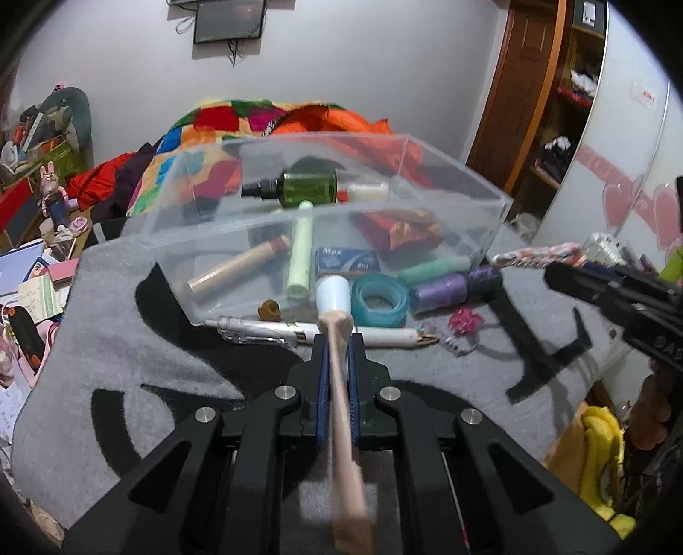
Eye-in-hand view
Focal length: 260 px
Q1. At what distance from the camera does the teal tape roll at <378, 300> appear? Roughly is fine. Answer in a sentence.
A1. Seen from the camera, the teal tape roll at <378, 300> lies at a depth of 0.18 metres.

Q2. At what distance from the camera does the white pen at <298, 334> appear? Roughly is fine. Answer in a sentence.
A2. Seen from the camera, the white pen at <298, 334> lies at a depth of 0.15 metres.

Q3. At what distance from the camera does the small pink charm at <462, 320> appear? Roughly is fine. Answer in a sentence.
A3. Seen from the camera, the small pink charm at <462, 320> lies at a depth of 0.17 metres.

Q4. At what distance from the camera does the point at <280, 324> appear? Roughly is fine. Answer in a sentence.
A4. Seen from the camera, the point at <280, 324> lies at a depth of 0.15 metres.

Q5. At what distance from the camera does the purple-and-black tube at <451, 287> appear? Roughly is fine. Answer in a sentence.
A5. Seen from the camera, the purple-and-black tube at <451, 287> lies at a depth of 0.18 metres.

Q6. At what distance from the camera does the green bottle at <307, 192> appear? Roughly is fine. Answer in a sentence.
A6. Seen from the camera, the green bottle at <307, 192> lies at a depth of 0.24 metres.

